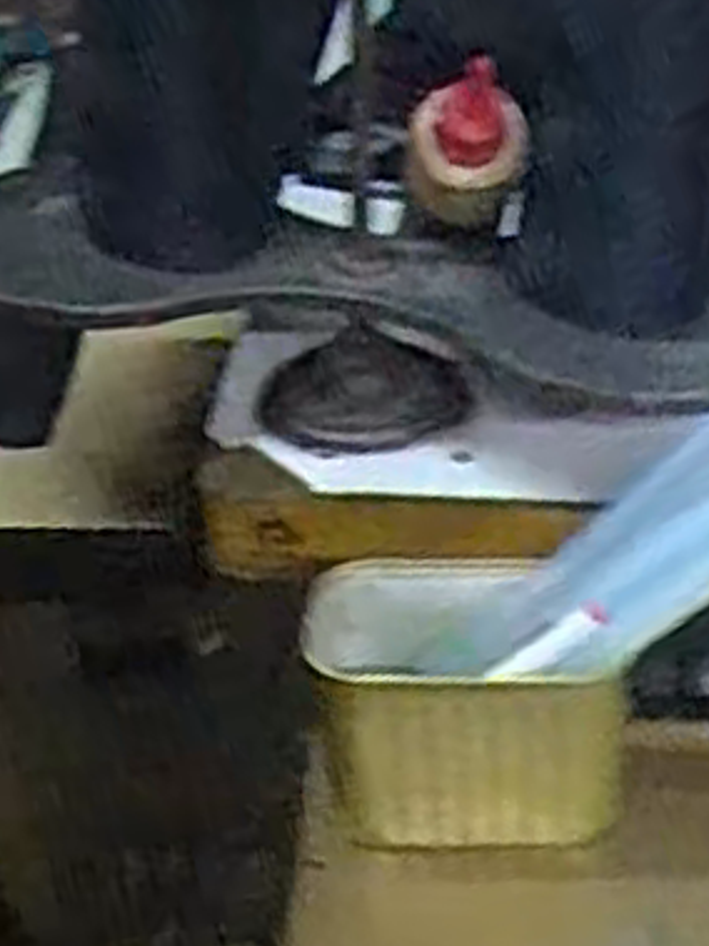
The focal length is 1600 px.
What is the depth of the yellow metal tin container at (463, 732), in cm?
53.6
